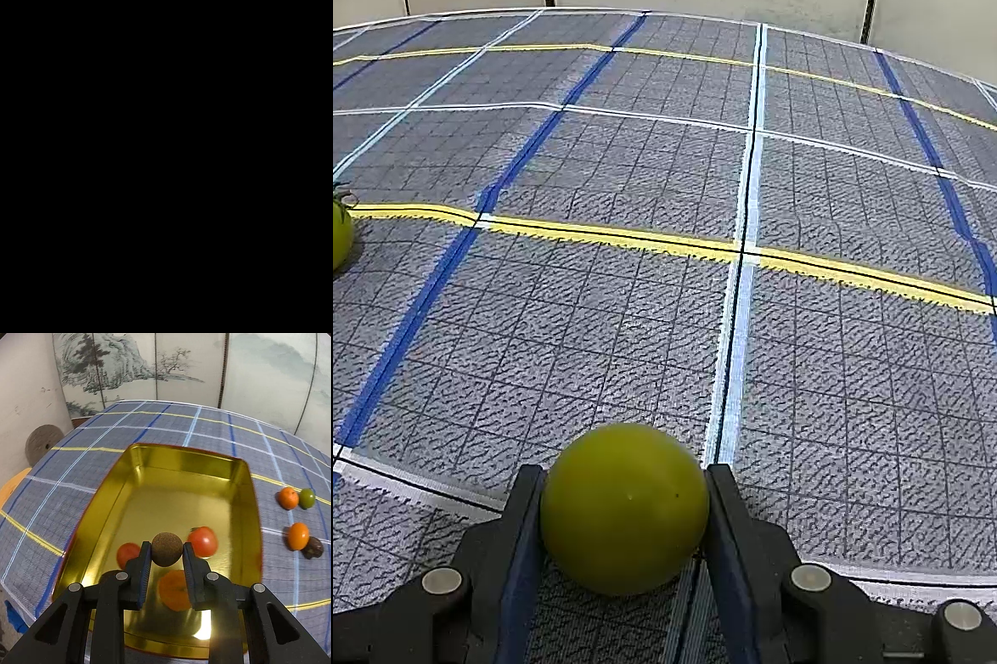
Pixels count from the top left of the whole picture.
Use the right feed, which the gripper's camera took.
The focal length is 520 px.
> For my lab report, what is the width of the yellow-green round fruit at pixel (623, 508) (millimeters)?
33 mm
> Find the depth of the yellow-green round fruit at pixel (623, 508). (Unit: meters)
0.093 m
